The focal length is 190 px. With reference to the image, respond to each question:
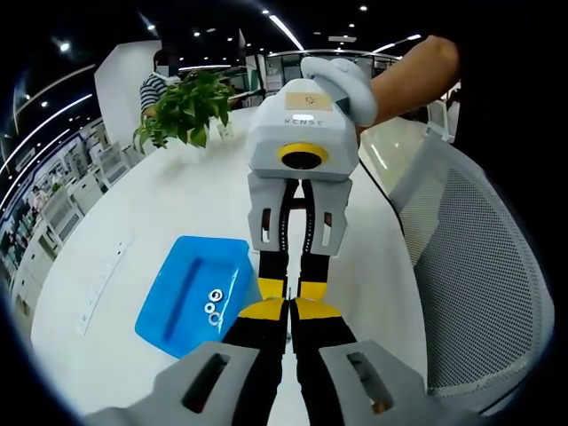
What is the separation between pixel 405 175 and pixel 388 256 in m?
0.180

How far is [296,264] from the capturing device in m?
0.264

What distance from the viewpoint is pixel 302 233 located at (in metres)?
0.308

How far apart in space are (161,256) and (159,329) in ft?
0.516

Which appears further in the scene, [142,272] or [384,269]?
[142,272]

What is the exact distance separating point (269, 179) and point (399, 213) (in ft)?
1.020

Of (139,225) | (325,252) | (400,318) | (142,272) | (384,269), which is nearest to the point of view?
(325,252)

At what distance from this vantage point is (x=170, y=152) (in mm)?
824

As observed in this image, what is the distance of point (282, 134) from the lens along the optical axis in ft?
0.287

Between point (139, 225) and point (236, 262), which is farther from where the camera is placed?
point (139, 225)

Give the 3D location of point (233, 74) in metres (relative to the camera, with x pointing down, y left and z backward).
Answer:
(-4.088, 1.596, -4.220)

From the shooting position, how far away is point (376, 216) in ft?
1.049

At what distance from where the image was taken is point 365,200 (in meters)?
0.357

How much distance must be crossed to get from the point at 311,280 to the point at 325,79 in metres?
0.142

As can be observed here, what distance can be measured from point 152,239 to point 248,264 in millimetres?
263

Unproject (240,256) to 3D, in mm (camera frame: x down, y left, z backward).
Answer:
(57, 66, -250)

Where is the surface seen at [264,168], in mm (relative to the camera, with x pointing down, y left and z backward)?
(-31, 16, -122)

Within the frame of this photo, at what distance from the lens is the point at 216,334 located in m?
0.188

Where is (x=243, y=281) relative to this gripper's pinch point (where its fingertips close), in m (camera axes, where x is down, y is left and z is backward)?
(0.027, 0.061, -0.110)

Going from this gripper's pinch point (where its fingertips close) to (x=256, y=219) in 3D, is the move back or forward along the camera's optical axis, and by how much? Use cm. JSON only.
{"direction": "forward", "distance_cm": 3.3}

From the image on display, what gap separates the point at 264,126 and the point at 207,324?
237 millimetres

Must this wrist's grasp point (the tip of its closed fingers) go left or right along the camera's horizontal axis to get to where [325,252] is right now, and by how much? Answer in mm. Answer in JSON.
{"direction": "right", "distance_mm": 25}

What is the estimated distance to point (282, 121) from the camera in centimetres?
8.4

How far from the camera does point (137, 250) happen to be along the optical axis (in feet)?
1.012

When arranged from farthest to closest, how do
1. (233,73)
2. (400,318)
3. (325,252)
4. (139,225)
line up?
(233,73)
(139,225)
(400,318)
(325,252)

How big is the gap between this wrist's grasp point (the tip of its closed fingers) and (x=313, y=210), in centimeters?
7.2

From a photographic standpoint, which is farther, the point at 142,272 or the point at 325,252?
the point at 142,272
